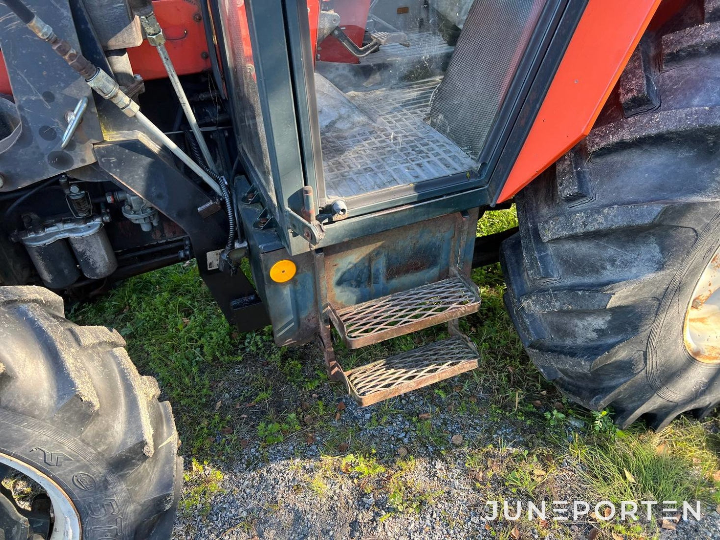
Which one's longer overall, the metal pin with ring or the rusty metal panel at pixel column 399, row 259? The rusty metal panel
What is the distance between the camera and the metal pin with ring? About 1.59m
